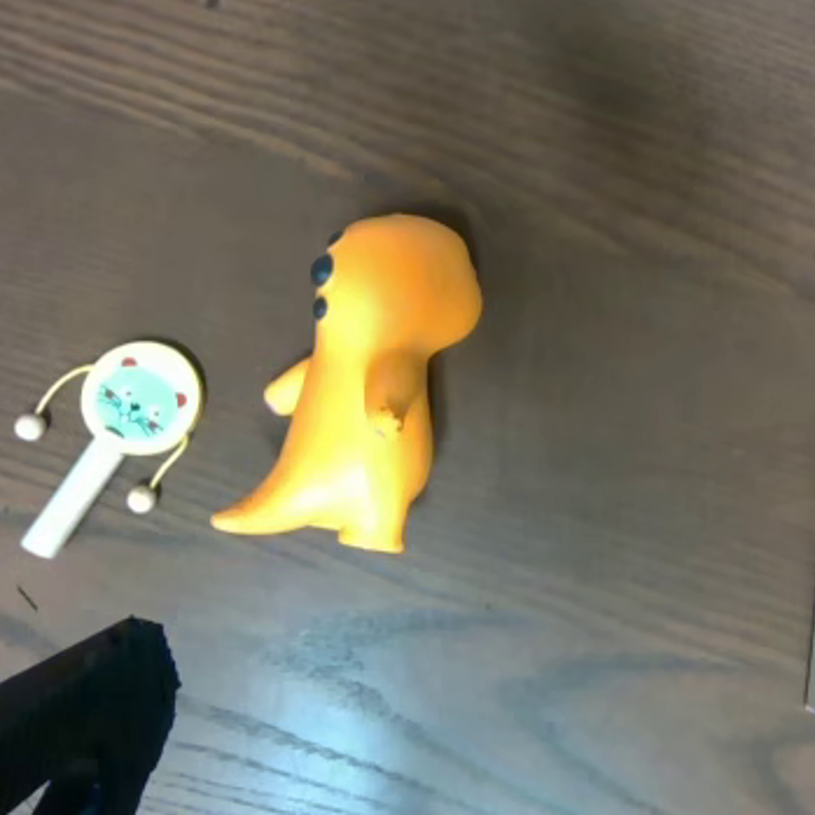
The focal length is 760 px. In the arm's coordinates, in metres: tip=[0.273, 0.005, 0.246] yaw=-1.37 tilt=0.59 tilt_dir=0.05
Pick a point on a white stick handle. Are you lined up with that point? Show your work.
White stick handle: at (96, 465)
Spot straight below the gripper: (457, 540)
Gap right in the picture ≈ -0.158 m
Gap up in the picture ≈ 0.030 m
Picture right, in the arm's axes = (cos(yaw), sin(yaw)) = (cos(-1.37), sin(-1.37)) = (0.199, -0.980)
Picture up, in the arm's axes = (-sin(yaw), cos(yaw)) = (0.980, 0.199)
Move = gap right * picture right + gap up * picture up = -0.158 * (0.199, -0.980) + 0.030 * (0.980, 0.199) = (-0.002, 0.161) m
Target = tip + move = (0.273, 0.005) + (-0.002, 0.161) = (0.271, 0.166) m
Length of the move = sqrt((-0.002)^2 + 0.161^2) = 0.161 m
Lined up (within 0.02 m)? 0.161 >= 0.02, so no
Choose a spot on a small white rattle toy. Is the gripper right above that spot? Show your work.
Small white rattle toy: at (143, 386)
Spot straight below the gripper: (457, 540)
Gap right in the picture ≈ -0.141 m
Gap up in the picture ≈ 0.066 m
Picture right, in the arm's axes = (cos(yaw), sin(yaw)) = (cos(-1.37), sin(-1.37)) = (0.199, -0.980)
Picture up, in the arm's axes = (-sin(yaw), cos(yaw)) = (0.980, 0.199)
Move = gap right * picture right + gap up * picture up = -0.141 * (0.199, -0.980) + 0.066 * (0.980, 0.199) = (0.037, 0.151) m
Target = tip + move = (0.273, 0.005) + (0.037, 0.151) = (0.310, 0.156) m
Length of the move = sqrt(0.037^2 + 0.151^2) = 0.155 m
Lined up (within 0.02 m)? 0.155 >= 0.02, so no
